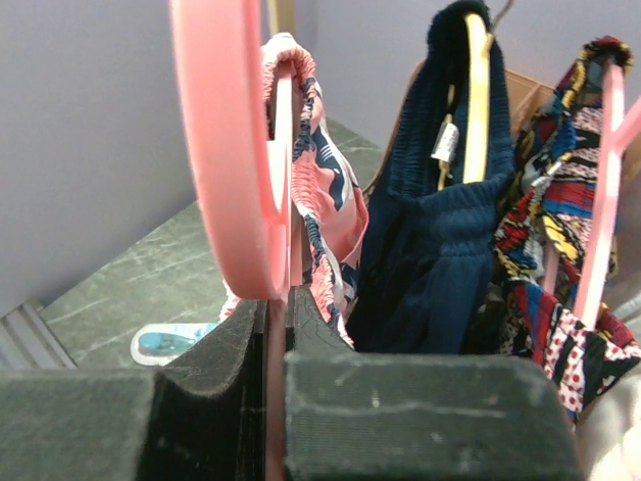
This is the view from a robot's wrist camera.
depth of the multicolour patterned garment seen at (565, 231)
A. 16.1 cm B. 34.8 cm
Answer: B.
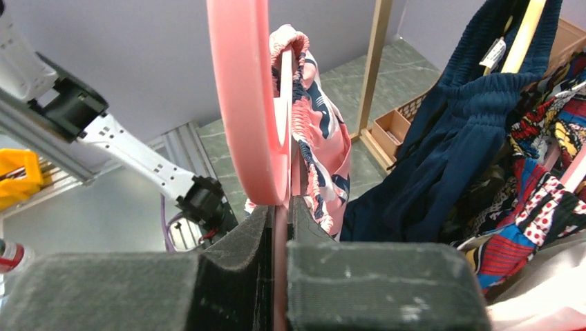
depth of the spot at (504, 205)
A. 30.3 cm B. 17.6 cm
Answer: A.
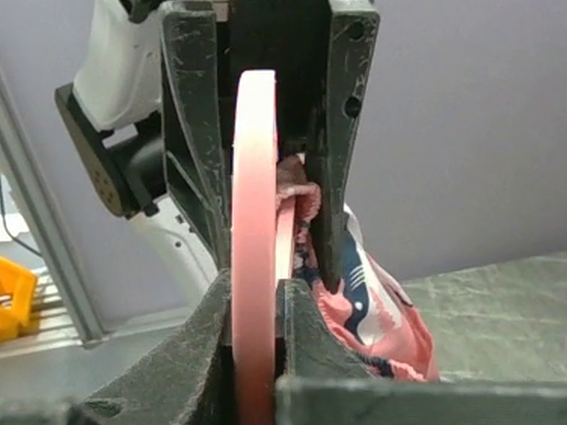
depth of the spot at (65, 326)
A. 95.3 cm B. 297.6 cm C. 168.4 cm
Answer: A.
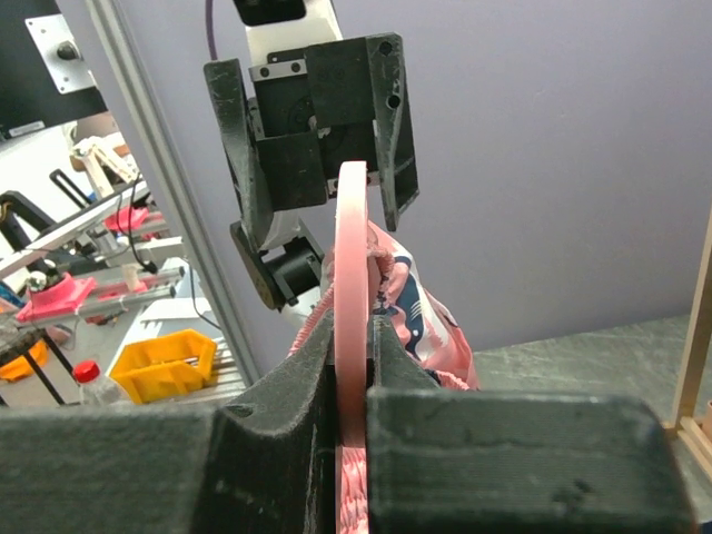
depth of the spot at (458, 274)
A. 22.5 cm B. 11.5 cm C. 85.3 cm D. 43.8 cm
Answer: C.
